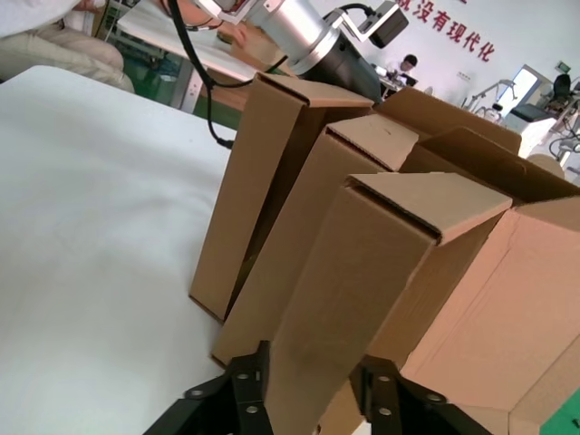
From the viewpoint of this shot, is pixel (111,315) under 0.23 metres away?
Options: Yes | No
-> No
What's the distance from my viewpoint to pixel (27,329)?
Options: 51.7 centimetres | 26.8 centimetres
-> 26.8 centimetres
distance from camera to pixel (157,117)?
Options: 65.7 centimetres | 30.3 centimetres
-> 65.7 centimetres
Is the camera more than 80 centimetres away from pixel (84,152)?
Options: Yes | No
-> No
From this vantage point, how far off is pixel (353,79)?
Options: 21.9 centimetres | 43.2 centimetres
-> 43.2 centimetres
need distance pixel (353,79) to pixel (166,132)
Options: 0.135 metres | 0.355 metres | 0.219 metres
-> 0.355 metres
